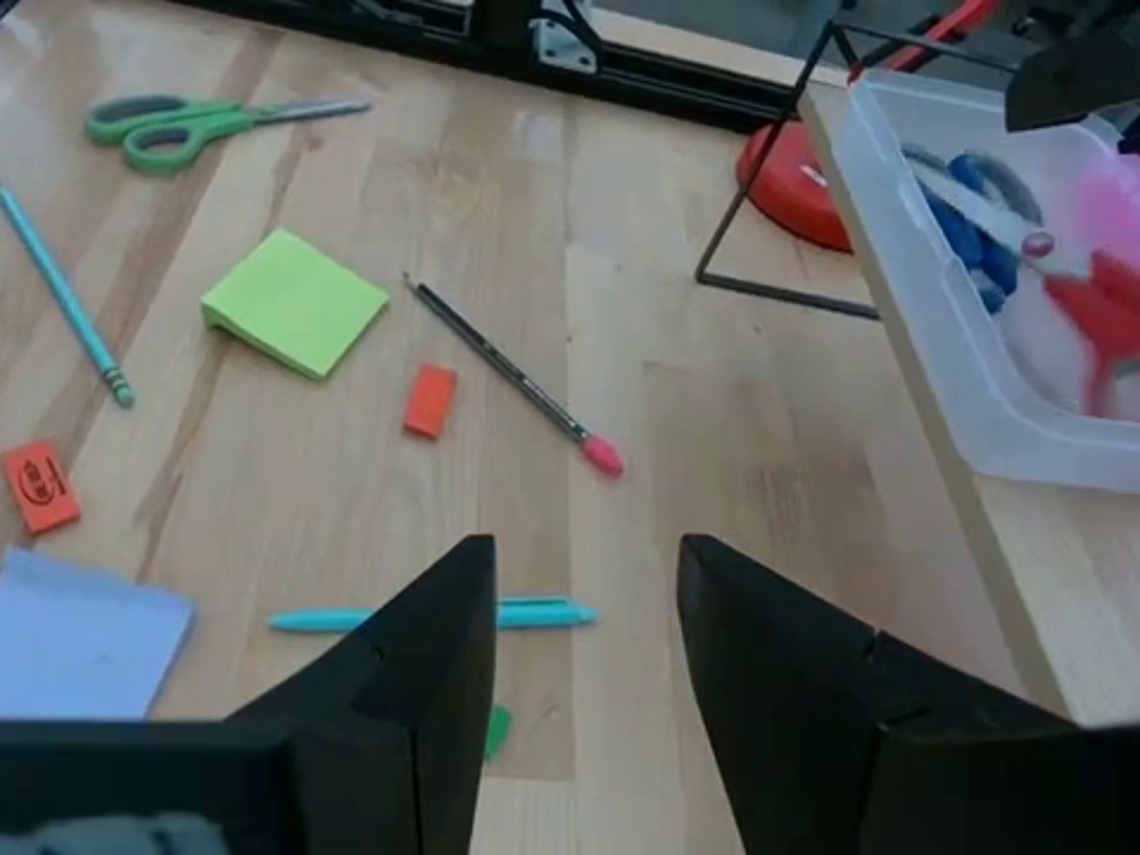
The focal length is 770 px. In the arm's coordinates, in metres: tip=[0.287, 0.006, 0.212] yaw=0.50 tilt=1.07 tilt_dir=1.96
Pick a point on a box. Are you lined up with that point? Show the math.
Box: at (1034, 416)
Going straight down, the gripper lands: below the picture
Gap right in the picture ≈ 0.166 m
Gap up in the picture ≈ 0.099 m
Picture right, in the arm's axes = (cos(yaw), sin(yaw)) = (cos(0.50), sin(0.50)) = (0.878, 0.479)
Picture up, in the arm's axes = (-sin(yaw), cos(yaw)) = (-0.479, 0.878)
Move = gap right × picture right + gap up × picture up = 0.166 × (0.878, 0.479) + 0.099 × (-0.479, 0.878) = (0.098, 0.166) m
Goal = tip + move = (0.287, 0.006) + (0.098, 0.166) = (0.385, 0.172) m
Distance to move = √(0.098² + 0.166²) = 0.193 m
Lined up (within 0.02 m)? 0.193 ≥ 0.02, so no
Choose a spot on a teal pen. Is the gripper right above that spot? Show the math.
Teal pen: at (540, 613)
Going straight down, the gripper lands: below the picture
Gap right in the picture ≈ 0.047 m
Gap up in the picture ≈ 0.104 m
Picture right, in the arm's axes = (cos(yaw), sin(yaw)) = (cos(0.50), sin(0.50)) = (0.878, 0.479)
Picture up, in the arm's axes = (-sin(yaw), cos(yaw)) = (-0.479, 0.878)
Move = gap right × picture right + gap up × picture up = 0.047 × (0.878, 0.479) + 0.104 × (-0.479, 0.878) = (-0.009, 0.114) m
Goal = tip + move = (0.287, 0.006) + (-0.009, 0.114) = (0.278, 0.120) m
Distance to move = √((-0.009)² + 0.114²) = 0.114 m
Lined up (within 0.02 m)? 0.114 ≥ 0.02, so no
